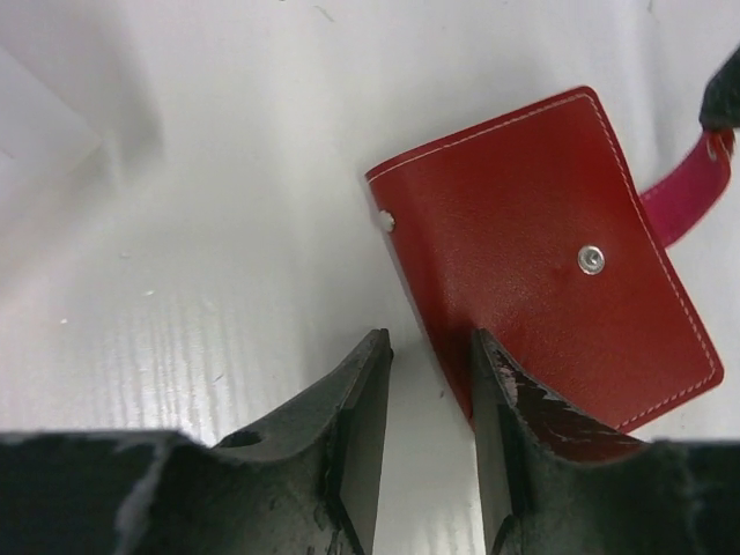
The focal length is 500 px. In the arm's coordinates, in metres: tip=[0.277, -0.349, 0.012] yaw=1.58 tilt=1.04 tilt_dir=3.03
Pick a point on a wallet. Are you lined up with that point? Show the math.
Wallet: at (530, 237)
Spot straight below the gripper: (427, 341)
Gap right in the image ≈ 0.028 m
Gap up in the image ≈ 0.030 m
Image right, in the arm's axes = (cos(yaw), sin(yaw)) = (cos(1.58), sin(1.58)) = (-0.009, 1.000)
Image up, in the arm's axes = (-sin(yaw), cos(yaw)) = (-1.000, -0.009)
Move = gap right × image right + gap up × image up = 0.028 × (-0.009, 1.000) + 0.030 × (-1.000, -0.009) = (-0.030, 0.028) m
Goal = tip + move = (0.277, -0.349) + (-0.030, 0.028) = (0.247, -0.321) m
Distance to move = √((-0.030)² + 0.028²) = 0.041 m
Lined up (within 0.02 m)? 0.041 ≥ 0.02, so no
